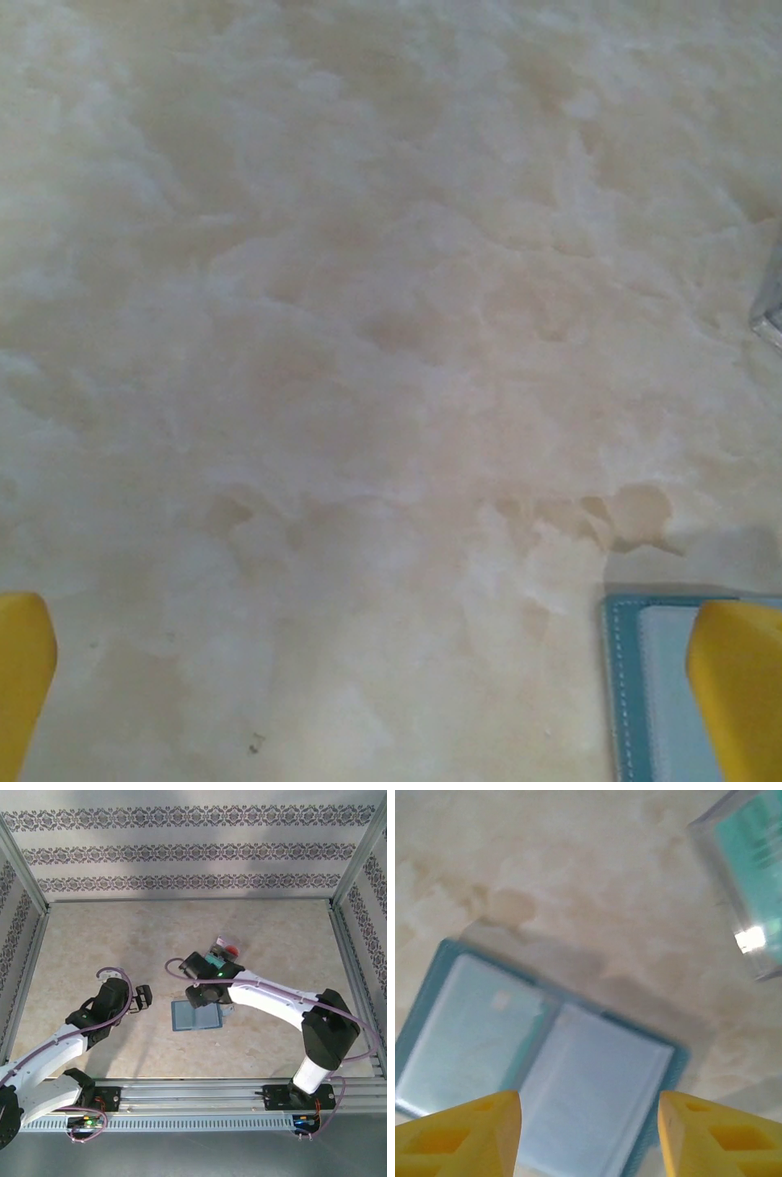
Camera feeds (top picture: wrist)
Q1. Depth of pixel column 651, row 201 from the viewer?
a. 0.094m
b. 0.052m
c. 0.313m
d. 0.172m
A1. c

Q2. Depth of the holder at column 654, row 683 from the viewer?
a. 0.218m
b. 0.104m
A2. a

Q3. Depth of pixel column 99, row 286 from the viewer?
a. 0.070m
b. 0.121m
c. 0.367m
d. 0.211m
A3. d

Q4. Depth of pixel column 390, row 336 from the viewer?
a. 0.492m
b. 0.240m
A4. b

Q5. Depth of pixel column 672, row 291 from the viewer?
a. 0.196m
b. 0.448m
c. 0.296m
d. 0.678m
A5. c

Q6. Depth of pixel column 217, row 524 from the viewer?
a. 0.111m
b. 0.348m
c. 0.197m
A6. c

